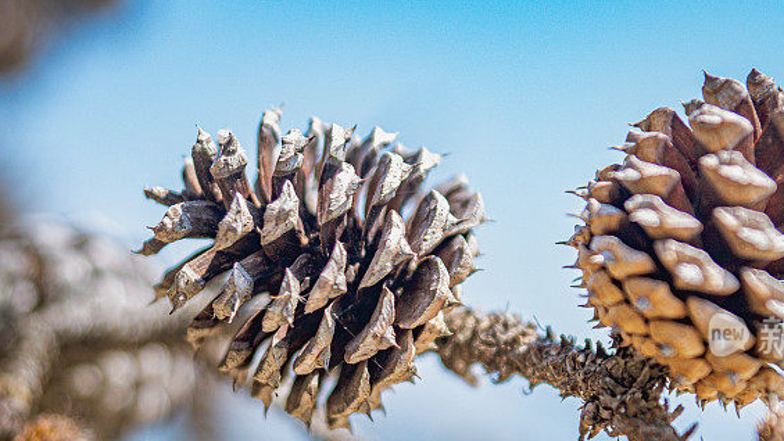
The camera's distance to the pine cone at pixel (319, 258) comes out to 5.4 inches.
The camera sees the spot at (637, 261) at a depth of 4.4 inches.
The distance between the lens and the spot at (722, 348) is 4.4 inches.
The camera is separated from the spot at (614, 282) by 4.5 inches.
The depth of the spot at (249, 326) is 5.1 inches.
